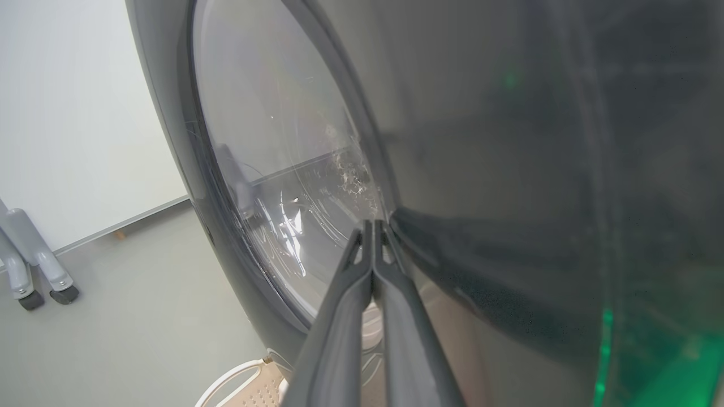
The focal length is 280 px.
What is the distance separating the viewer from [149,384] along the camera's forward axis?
519 millimetres

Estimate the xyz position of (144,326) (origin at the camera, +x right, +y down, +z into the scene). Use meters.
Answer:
(-0.510, 0.239, 0.636)

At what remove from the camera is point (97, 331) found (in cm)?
62.4

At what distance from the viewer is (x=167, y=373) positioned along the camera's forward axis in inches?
21.20

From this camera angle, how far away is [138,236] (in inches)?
38.90

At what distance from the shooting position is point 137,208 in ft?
3.30

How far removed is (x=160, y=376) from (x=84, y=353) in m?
0.21

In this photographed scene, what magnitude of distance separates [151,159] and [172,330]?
0.69 metres

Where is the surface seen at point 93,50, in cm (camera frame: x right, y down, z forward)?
(-78.8, -51.6, 76.7)

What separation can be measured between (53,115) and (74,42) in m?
0.22

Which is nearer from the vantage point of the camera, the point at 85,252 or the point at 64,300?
the point at 64,300

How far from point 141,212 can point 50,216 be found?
25.5 centimetres

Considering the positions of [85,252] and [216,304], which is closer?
[216,304]

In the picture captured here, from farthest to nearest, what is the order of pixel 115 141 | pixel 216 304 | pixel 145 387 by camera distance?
1. pixel 115 141
2. pixel 216 304
3. pixel 145 387

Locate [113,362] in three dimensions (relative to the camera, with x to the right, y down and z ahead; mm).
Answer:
(-521, 290, 558)

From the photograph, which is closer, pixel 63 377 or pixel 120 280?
pixel 63 377

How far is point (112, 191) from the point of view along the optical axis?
36.35 inches

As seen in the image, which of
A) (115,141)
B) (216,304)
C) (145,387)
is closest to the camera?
(145,387)

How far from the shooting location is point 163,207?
1.08 m

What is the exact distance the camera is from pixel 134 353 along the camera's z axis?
1.890ft

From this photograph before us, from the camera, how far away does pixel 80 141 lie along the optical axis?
2.674 ft

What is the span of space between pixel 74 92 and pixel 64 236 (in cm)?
44.9

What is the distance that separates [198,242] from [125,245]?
275 millimetres
